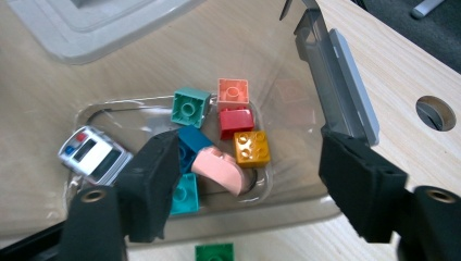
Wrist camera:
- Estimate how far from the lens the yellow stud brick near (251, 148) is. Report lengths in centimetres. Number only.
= 23
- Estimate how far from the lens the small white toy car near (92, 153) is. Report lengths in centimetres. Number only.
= 19
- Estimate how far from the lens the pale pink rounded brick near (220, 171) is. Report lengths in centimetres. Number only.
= 20
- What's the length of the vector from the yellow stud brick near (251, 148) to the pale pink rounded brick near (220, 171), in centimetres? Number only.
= 4
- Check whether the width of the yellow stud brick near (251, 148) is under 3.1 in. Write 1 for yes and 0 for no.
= 1
